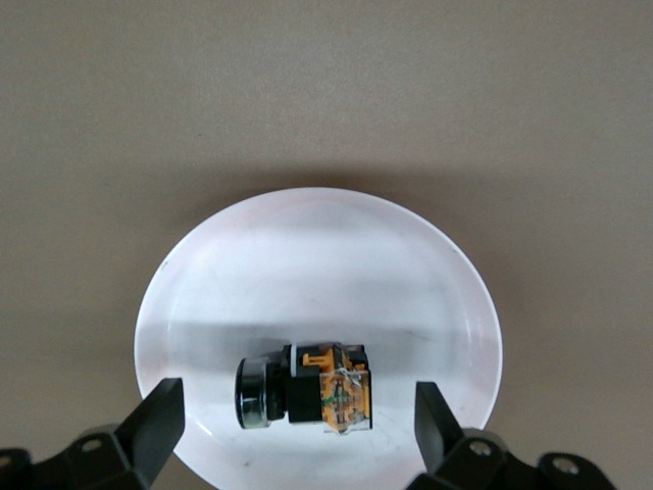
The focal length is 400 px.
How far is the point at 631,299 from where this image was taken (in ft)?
0.680

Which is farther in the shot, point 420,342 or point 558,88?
point 420,342

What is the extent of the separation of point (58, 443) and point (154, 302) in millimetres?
119

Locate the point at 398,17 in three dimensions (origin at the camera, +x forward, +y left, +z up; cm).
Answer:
(17.6, -3.1, 10.3)

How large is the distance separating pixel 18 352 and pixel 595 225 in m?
0.317

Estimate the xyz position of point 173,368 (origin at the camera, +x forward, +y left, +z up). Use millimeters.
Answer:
(215, 85, -67)

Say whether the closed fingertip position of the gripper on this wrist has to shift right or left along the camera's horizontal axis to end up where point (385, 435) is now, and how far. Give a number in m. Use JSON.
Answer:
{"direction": "right", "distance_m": 0.043}

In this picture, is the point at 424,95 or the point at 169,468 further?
the point at 169,468

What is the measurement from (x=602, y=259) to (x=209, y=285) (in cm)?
20.4

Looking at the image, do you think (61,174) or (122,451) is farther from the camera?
(61,174)

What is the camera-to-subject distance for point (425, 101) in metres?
0.185

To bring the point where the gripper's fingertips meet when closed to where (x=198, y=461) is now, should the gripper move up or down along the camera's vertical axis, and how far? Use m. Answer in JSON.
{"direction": "down", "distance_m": 0.063}

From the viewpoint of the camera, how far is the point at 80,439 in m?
0.108

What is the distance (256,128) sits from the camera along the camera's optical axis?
0.188m

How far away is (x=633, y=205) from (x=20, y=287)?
32.0cm

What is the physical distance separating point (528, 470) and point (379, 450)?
5.65 inches

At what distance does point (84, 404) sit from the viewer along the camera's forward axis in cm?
22.7

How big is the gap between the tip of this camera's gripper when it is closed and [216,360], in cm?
7.5

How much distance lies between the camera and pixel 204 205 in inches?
7.81

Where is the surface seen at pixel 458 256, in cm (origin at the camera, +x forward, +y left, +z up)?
(18.9, -6.2, -0.5)

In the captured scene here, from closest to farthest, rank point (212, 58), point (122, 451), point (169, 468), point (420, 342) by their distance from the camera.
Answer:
point (122, 451)
point (212, 58)
point (420, 342)
point (169, 468)

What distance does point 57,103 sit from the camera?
187 mm

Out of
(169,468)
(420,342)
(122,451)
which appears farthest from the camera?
(169,468)

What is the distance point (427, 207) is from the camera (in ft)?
0.649

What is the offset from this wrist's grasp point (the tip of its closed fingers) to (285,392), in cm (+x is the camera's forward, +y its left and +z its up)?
(3.0, 1.1, -1.2)

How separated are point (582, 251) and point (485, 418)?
9.9 cm

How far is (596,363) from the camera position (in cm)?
21.7
